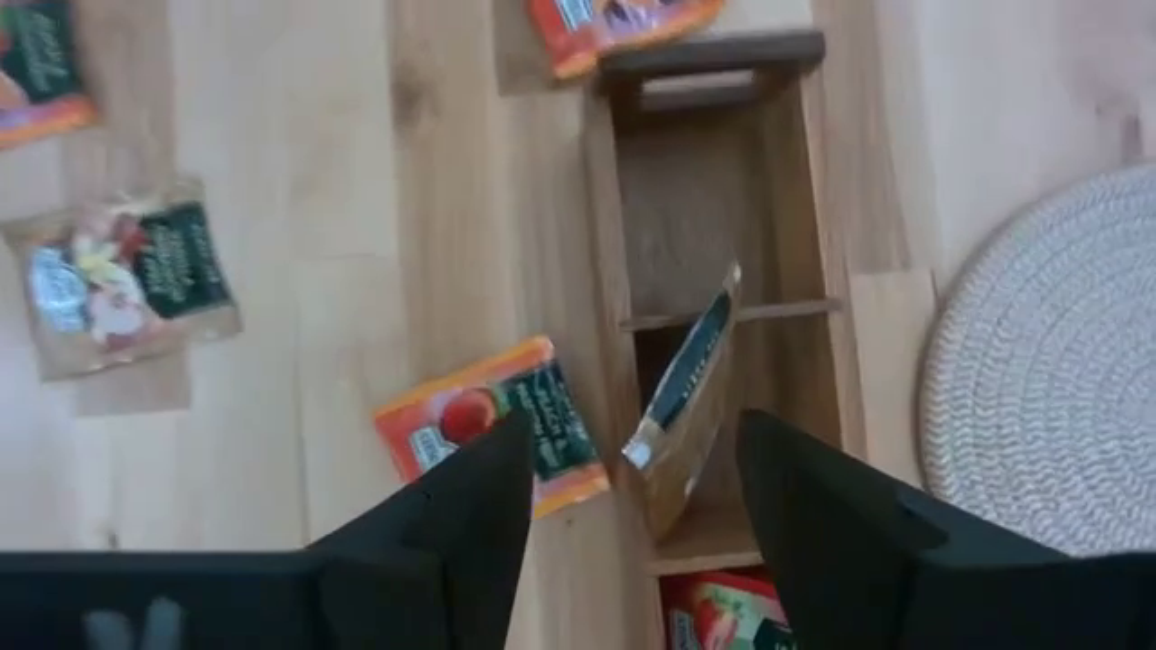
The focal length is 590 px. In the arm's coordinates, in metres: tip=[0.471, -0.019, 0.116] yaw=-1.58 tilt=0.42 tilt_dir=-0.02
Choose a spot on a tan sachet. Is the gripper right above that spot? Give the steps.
Tan sachet: pixel (687, 407)
Going straight down, the gripper lands at: (611, 403)
Gap right in the image ≈ 0.017 m
Gap up in the image ≈ 0.001 m
Image right, in the arm's axes = (cos(yaw), sin(yaw)) = (cos(-1.58), sin(-1.58)) = (-0.009, -1.000)
Image up, in the arm's axes = (-sin(yaw), cos(yaw)) = (1.000, -0.009)
Move = gap right · image right + gap up · image up = 0.017 · (-0.009, -1.000) + 0.001 · (1.000, -0.009) = (0.001, -0.017) m
Target = tip + move = (0.471, -0.019) + (0.001, -0.017) = (0.472, -0.036) m
Distance to move = √(0.001² + (-0.017)²) = 0.017 m
Lined up (within 0.02 m)? 0.017 < 0.02, so yes
